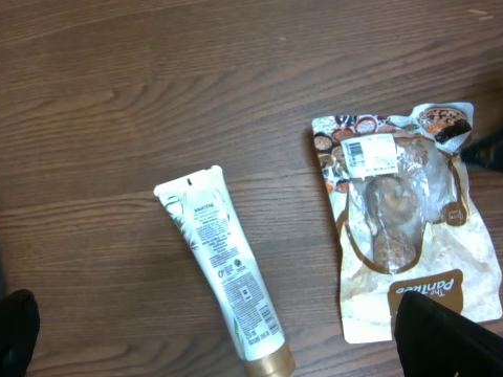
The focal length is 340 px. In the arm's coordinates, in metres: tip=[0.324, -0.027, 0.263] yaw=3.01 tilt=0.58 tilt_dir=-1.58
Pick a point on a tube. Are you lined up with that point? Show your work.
Tube: pixel (195, 198)
Going straight down, the gripper lands at: (231, 253)
Gap right in the picture: about -0.036 m
Gap up in the picture: about 0.054 m
Picture right, in the arm's axes = (cos(yaw), sin(yaw)) = (cos(3.01), sin(3.01)) = (-0.991, 0.131)
Picture up, in the arm's axes = (-sin(yaw), cos(yaw)) = (-0.131, -0.991)
Move = gap right * picture right + gap up * picture up = -0.036 * (-0.991, 0.131) + 0.054 * (-0.131, -0.991) = (0.029, -0.058) m
Goal = tip + move = (0.324, -0.027) + (0.029, -0.058) = (0.353, -0.085) m
Distance to move = sqrt(0.029^2 + (-0.058)^2) = 0.065 m
Lined up (within 0.02 m)? 0.065 >= 0.02, so no
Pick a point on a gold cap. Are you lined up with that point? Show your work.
Gold cap: pixel (271, 361)
Going straight down, the gripper lands at: (231, 253)
Gap right in the picture: about 0.038 m
Gap up in the picture: about -0.098 m
Picture right, in the arm's axes = (cos(yaw), sin(yaw)) = (cos(3.01), sin(3.01)) = (-0.991, 0.131)
Picture up, in the arm's axes = (-sin(yaw), cos(yaw)) = (-0.131, -0.991)
Move = gap right * picture right + gap up * picture up = 0.038 * (-0.991, 0.131) + (-0.098) * (-0.131, -0.991) = (-0.025, 0.102) m
Goal = tip + move = (0.324, -0.027) + (-0.025, 0.102) = (0.299, 0.075) m
Distance to move = sqrt((-0.025)^2 + 0.102^2) = 0.105 m
Lined up (within 0.02 m)? 0.105 >= 0.02, so no
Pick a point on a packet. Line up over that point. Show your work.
Packet: pixel (416, 244)
Going straight down, the gripper lands at: (231, 253)
Gap right in the picture: about 0.179 m
Gap up in the picture: about 0.010 m
Picture right, in the arm's axes = (cos(yaw), sin(yaw)) = (cos(3.01), sin(3.01)) = (-0.991, 0.131)
Picture up, in the arm's axes = (-sin(yaw), cos(yaw)) = (-0.131, -0.991)
Move = gap right * picture right + gap up * picture up = 0.179 * (-0.991, 0.131) + 0.010 * (-0.131, -0.991) = (-0.179, 0.014) m
Goal = tip + move = (0.324, -0.027) + (-0.179, 0.014) = (0.145, -0.013) m
Distance to move = sqrt((-0.179)^2 + 0.014^2) = 0.180 m
Lined up before moving (within 0.02 m)? 0.180 >= 0.02, so no
